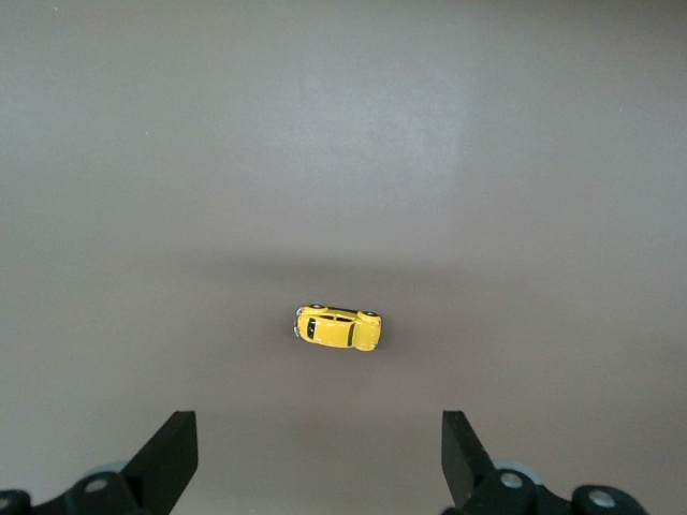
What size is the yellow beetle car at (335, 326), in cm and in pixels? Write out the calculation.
Actual span ≈ 10.9 cm
Edge pixels: (294, 321), (380, 333)
Apparent span = √((380 − 294)² + (333 − 321)²) = 87 px
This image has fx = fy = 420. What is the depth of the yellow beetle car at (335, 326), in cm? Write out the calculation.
Depth = focal length × actual span ÷ apparent span = 420 × 10.9 ÷ 87 = 52.6 cm
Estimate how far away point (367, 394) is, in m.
0.558
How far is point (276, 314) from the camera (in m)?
0.543
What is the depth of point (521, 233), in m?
0.518
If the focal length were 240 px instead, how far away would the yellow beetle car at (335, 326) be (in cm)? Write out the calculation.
Depth = focal length × actual span ÷ apparent span = 240 × 10.9 ÷ 87 = 30.1 cm
